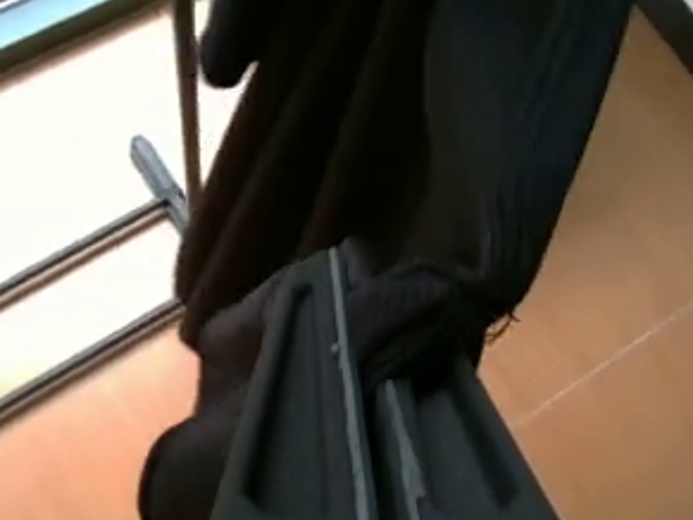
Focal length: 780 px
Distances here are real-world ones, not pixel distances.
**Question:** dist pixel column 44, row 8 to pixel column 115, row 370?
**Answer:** 0.7 m

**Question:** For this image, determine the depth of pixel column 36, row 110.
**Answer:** 1.3 m

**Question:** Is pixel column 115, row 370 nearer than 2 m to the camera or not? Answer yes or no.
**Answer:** Yes

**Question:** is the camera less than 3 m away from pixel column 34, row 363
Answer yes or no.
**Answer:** Yes

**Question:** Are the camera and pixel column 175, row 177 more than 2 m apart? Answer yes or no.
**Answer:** No

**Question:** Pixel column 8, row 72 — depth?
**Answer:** 1.4 m

